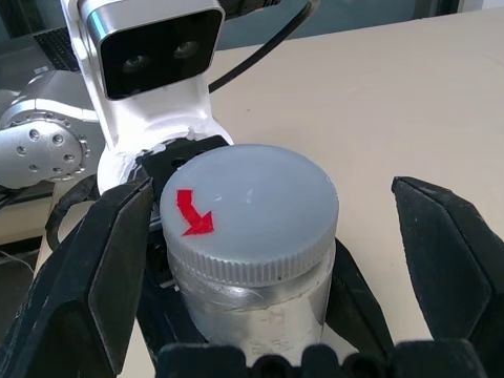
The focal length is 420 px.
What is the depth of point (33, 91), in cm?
22.4
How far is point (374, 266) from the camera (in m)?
0.319
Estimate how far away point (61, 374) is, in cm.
7.4
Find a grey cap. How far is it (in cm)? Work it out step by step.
Location: (250, 210)
Edges: (161, 215), (337, 215)
Span in pixels = 337 - 161 = 176 px
True span ≈ 4.9 cm
Depth = focal length × true span / span in pixels = 420 × 4.9 / 176 = 11.7 cm
